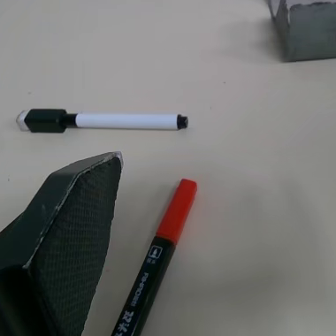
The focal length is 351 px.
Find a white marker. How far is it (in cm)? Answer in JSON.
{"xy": [101, 121], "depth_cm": 22.0}
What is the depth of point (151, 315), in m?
0.14
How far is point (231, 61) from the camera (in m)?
0.26
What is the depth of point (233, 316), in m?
0.14
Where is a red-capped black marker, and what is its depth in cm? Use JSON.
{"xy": [153, 264], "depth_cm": 15.5}
